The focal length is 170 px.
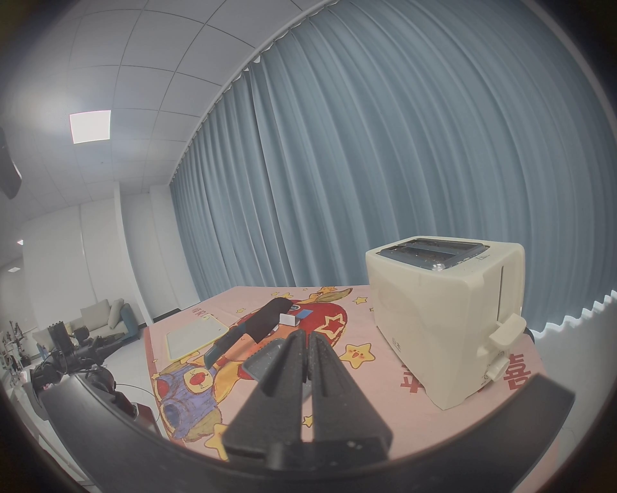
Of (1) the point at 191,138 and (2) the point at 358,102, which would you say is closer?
(2) the point at 358,102

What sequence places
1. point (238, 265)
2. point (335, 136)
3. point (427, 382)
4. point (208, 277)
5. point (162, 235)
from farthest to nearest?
point (162, 235) → point (208, 277) → point (238, 265) → point (335, 136) → point (427, 382)

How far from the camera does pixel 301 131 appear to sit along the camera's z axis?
1007 millimetres

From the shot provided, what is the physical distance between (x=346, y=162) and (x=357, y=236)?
443 millimetres

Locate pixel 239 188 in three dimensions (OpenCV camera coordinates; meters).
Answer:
(-0.680, -0.570, 1.512)

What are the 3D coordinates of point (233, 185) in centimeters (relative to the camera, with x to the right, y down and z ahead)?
(-78.0, -64.3, 158.8)

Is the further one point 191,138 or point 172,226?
point 172,226

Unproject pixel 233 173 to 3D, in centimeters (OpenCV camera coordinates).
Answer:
(-75.9, -74.3, 152.1)

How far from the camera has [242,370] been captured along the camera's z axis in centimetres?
26.2

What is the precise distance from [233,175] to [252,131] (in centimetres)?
50.4

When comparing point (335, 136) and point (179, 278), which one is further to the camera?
point (179, 278)

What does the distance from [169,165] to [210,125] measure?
152.9 centimetres

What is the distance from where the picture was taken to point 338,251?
42.68 inches

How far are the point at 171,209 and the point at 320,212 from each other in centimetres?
367.7

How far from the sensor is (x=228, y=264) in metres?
2.016

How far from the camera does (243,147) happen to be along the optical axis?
135.8 cm

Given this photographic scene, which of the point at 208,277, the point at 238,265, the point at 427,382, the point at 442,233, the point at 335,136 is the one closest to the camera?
the point at 427,382

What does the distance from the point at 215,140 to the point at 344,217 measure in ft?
6.069

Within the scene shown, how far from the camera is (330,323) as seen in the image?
365 millimetres

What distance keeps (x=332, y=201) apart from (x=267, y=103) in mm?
1078

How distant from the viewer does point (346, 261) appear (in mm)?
1074

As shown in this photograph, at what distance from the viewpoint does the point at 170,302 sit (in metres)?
2.872

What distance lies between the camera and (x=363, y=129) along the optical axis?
81.5 cm
